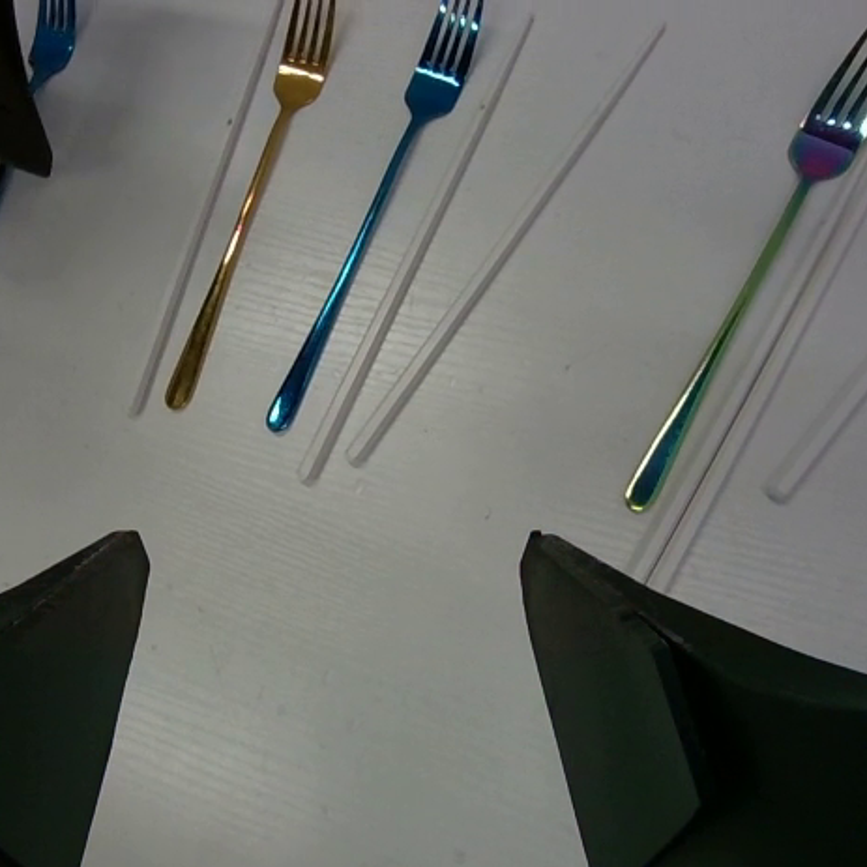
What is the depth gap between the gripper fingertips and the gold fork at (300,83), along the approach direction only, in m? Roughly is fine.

0.27m.

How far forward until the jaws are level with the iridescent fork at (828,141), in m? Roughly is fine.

0.20m.

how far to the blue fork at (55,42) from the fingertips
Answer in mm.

351mm.

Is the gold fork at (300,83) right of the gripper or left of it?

Left.

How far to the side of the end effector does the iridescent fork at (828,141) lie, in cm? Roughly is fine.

Right 20cm.

